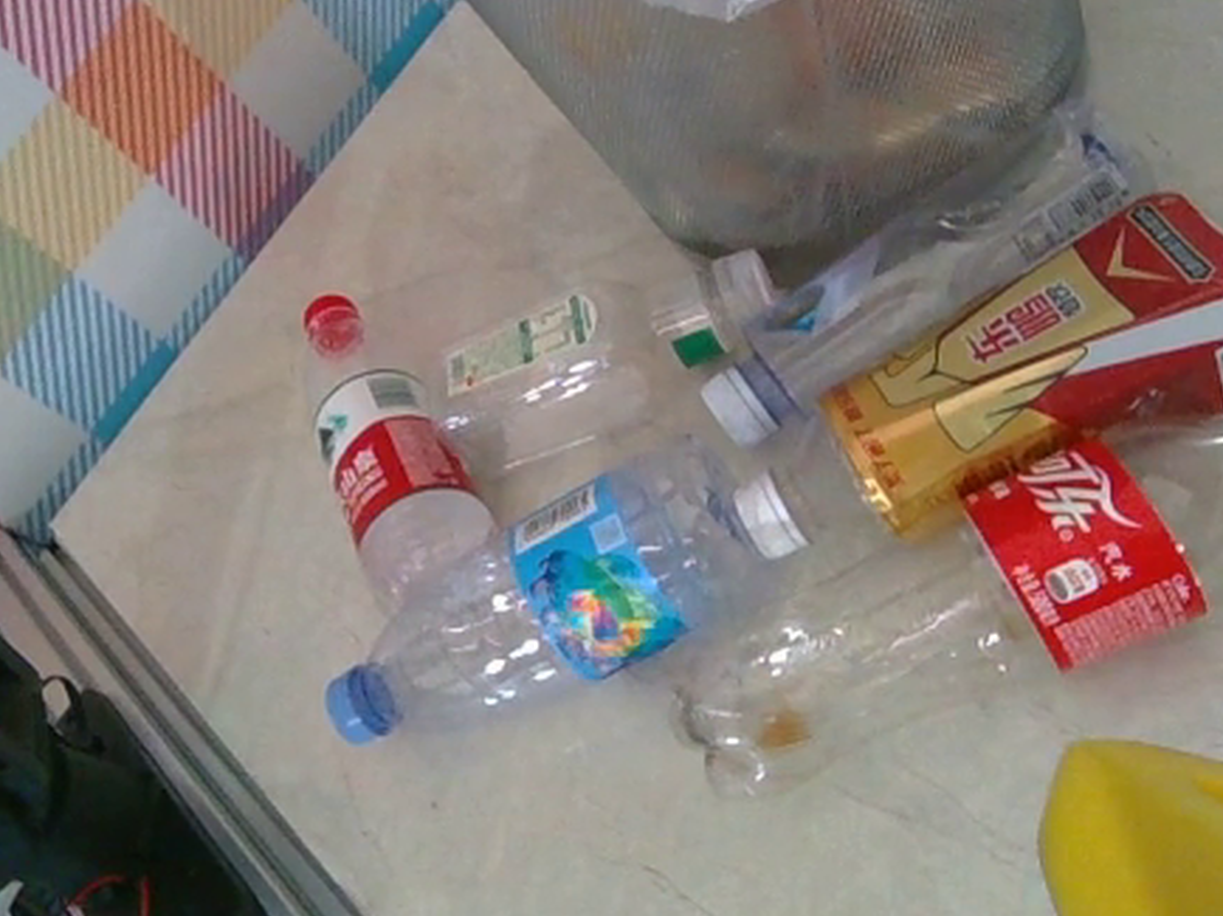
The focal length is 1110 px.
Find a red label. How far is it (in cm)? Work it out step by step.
Position in the image: (1075, 534)
Endpoints: (1040, 463), (1130, 644)
Span in the image = sqrt((1130 - 1040)^2 + (644 - 463)^2) = 202 px
Real span: about 5.9 cm
Distance from the camera = focal length * real span / span in the image = 1110 * 5.9 / 202 = 32.4 cm
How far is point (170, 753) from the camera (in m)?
0.578
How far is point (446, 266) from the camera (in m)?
0.667
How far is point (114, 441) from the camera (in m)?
0.774
